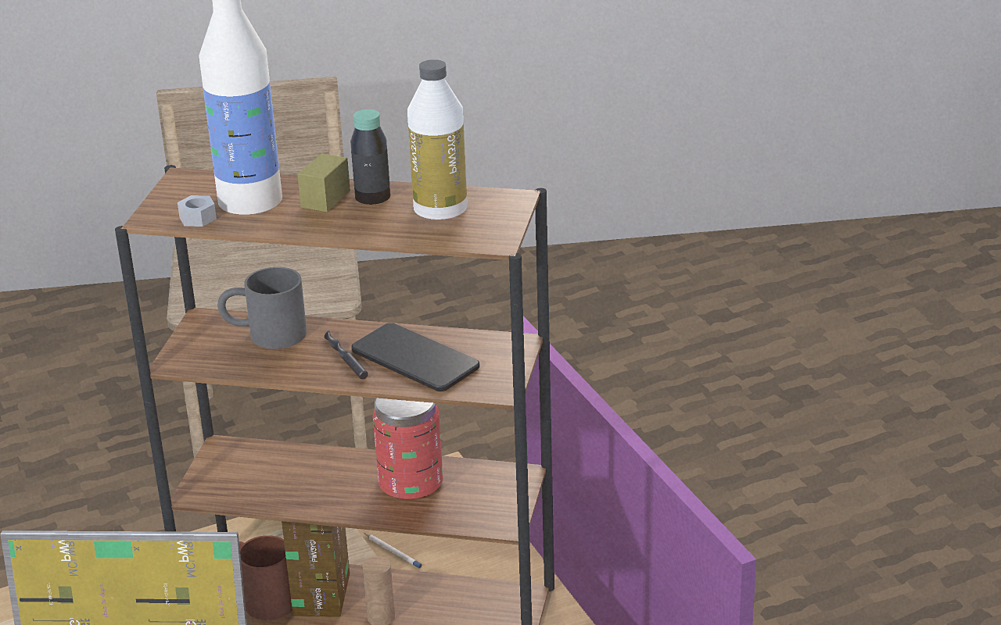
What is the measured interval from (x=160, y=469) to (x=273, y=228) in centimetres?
38.1

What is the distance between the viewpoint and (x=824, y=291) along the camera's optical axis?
190.42 inches

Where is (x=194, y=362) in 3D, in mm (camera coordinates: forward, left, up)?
(2136, 375, -61)

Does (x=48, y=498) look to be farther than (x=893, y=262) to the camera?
No

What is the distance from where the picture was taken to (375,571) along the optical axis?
7.447 feet

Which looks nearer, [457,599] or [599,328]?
[457,599]

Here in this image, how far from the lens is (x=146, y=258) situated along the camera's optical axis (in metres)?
4.981

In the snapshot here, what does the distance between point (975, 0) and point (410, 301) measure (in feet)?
5.874

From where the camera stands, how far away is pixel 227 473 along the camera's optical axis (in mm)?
2275

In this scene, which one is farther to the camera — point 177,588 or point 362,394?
point 177,588

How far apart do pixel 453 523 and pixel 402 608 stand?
230 mm

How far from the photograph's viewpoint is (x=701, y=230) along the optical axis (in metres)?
5.149

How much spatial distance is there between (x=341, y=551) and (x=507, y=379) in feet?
1.350

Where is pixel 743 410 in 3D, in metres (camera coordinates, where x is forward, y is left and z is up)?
(4.349, -0.606, -0.245)

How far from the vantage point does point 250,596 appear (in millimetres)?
2315

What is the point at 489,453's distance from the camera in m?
4.227

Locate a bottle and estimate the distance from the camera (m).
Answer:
(436, 146), 1.959 m

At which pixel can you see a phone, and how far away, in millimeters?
(415, 356), 2116 millimeters

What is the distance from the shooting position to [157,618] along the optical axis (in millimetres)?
2239
